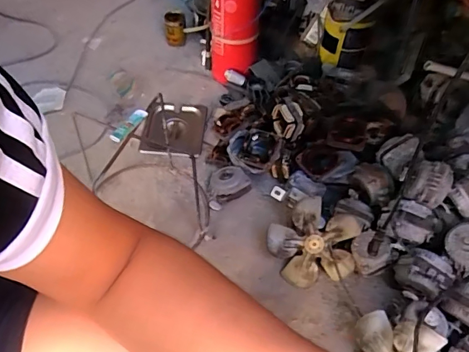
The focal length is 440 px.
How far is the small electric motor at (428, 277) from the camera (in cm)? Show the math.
Edge pixels: (398, 259), (451, 286)
Real span ≈ 11.1 cm
Span in the image = √((451 − 398)² + (286 − 259)²) = 59 px
Distance from the camera = focal length × real span ÷ span in the image = 440 × 11.1 ÷ 59 = 82.8 cm
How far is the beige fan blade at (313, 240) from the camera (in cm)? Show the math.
Edge pixels: (266, 232), (361, 231)
Real span ≈ 19.3 cm
Span in the image = √((361 − 266)² + (232 − 231)²) = 95 px
Distance from the camera = focal length × real span ÷ span in the image = 440 × 19.3 ÷ 95 = 89.4 cm
